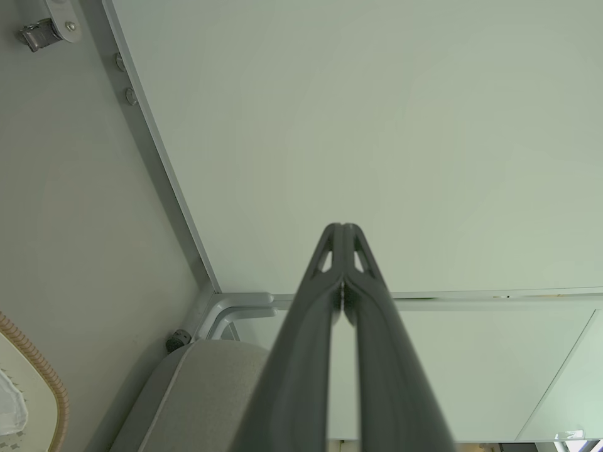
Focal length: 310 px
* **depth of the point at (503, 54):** 0.550 metres
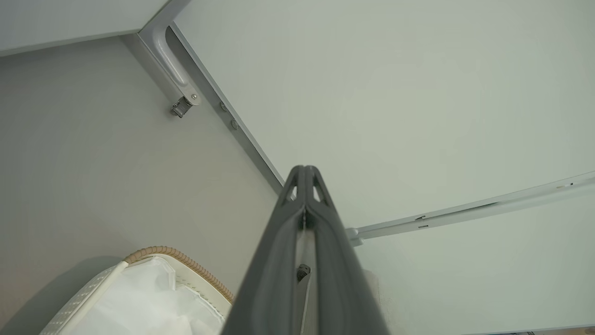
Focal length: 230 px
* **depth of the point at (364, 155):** 0.778 metres
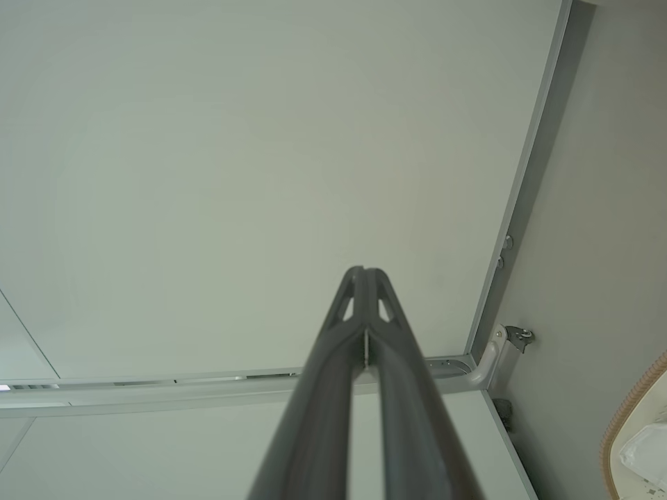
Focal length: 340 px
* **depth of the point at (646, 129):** 0.505 metres
